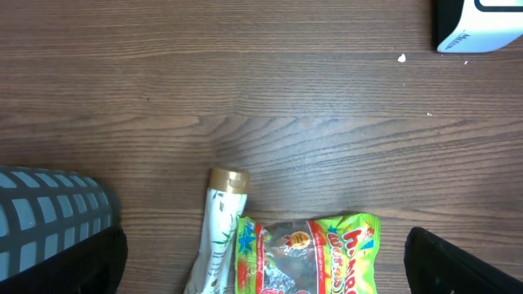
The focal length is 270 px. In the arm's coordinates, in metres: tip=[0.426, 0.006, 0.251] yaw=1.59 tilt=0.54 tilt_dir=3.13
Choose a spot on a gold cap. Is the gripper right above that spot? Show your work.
Gold cap: at (230, 180)
Going straight down, the gripper lands at: (257, 189)
Error right in the picture ≈ -0.032 m
Error up in the picture ≈ 0.014 m
Picture right, in the arm's axes = (cos(yaw), sin(yaw)) = (cos(1.59), sin(1.59)) = (-0.019, 1.000)
Picture up, in the arm's axes = (-sin(yaw), cos(yaw)) = (-1.000, -0.019)
Move = error right × picture right + error up × picture up = -0.032 × (-0.019, 1.000) + 0.014 × (-1.000, -0.019) = (-0.013, -0.032) m
Target = tip + move = (0.426, 0.006) + (-0.013, -0.032) = (0.413, -0.026) m
Distance to move = √((-0.013)² + (-0.032)²) = 0.035 m
Lined up (within 0.02 m)? 0.035 ≥ 0.02, so no
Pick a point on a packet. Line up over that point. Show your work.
Packet: at (302, 256)
Going straight down, the gripper lands at: (257, 189)
Error right in the picture ≈ 0.053 m
Error up in the picture ≈ -0.074 m
Picture right, in the arm's axes = (cos(yaw), sin(yaw)) = (cos(1.59), sin(1.59)) = (-0.019, 1.000)
Picture up, in the arm's axes = (-sin(yaw), cos(yaw)) = (-1.000, -0.019)
Move = error right × picture right + error up × picture up = 0.053 × (-0.019, 1.000) + (-0.074) × (-1.000, -0.019) = (0.073, 0.054) m
Target = tip + move = (0.426, 0.006) + (0.073, 0.054) = (0.499, 0.060) m
Distance to move = √(0.073² + 0.054²) = 0.091 m
Already lined up (within 0.02 m)? 0.091 ≥ 0.02, so no
